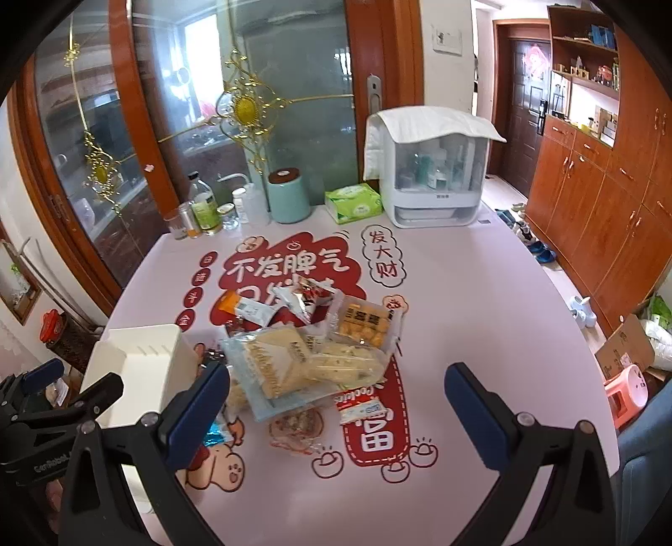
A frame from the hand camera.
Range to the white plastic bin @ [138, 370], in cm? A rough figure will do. The white plastic bin @ [138, 370] sits about 40 cm away.
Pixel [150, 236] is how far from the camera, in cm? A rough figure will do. About 147 cm from the camera.
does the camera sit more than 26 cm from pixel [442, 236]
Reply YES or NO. YES
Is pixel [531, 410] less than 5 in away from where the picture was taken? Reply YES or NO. NO
